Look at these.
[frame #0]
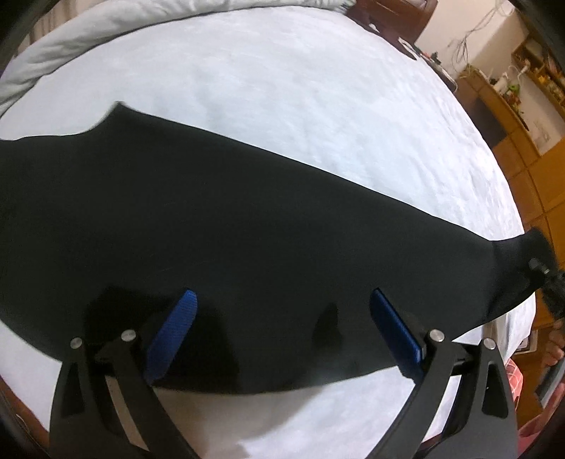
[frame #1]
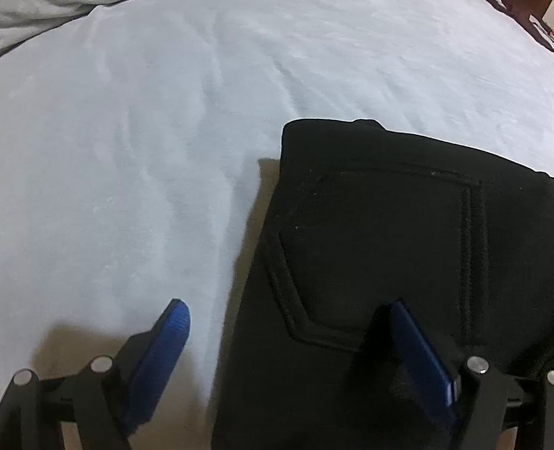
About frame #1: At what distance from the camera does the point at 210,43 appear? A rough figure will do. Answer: About 29 cm from the camera.
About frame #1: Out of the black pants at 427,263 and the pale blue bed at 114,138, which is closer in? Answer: The nearer one is the black pants.
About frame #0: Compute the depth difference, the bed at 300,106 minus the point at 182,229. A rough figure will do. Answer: 12 cm behind.
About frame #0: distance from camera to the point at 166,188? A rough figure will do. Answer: Maybe 13 cm.
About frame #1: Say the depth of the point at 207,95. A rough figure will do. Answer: 25 cm, roughly.
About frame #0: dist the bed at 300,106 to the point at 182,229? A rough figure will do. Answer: The distance is about 22 cm.
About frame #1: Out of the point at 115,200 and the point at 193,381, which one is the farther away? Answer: Probably the point at 115,200.
